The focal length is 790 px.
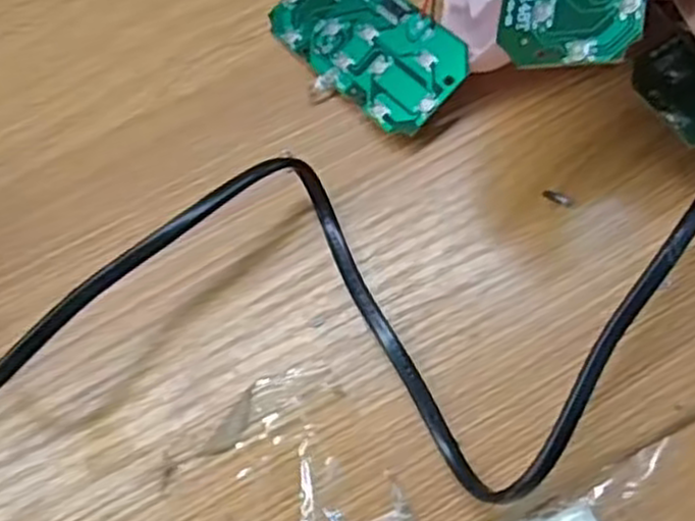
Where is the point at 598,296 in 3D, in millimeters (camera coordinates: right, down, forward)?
(75, 11, 232)

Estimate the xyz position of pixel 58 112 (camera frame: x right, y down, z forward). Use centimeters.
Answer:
(-9.9, -5.1, 27.8)

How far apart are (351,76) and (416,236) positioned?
2.33 inches

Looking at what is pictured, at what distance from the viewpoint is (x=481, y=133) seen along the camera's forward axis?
0.256 m

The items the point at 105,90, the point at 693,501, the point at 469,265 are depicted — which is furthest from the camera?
the point at 105,90

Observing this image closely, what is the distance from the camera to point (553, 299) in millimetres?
233

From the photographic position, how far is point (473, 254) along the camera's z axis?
24.1 centimetres

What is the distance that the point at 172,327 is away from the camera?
24.3cm

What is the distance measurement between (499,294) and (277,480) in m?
0.084

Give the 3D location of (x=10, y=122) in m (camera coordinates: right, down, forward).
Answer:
(-0.116, -0.048, 0.279)

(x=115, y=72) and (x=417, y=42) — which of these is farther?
(x=115, y=72)

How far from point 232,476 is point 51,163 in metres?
0.124

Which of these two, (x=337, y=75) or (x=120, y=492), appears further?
(x=337, y=75)

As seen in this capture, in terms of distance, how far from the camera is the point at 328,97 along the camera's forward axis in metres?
0.265

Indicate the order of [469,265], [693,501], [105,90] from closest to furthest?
1. [693,501]
2. [469,265]
3. [105,90]

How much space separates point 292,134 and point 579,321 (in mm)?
110

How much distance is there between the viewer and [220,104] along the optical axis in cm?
27.3

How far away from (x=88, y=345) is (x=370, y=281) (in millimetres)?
87

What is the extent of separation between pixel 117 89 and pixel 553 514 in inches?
7.84

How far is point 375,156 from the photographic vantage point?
257mm

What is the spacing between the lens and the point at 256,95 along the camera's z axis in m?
0.272

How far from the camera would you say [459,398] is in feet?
0.739
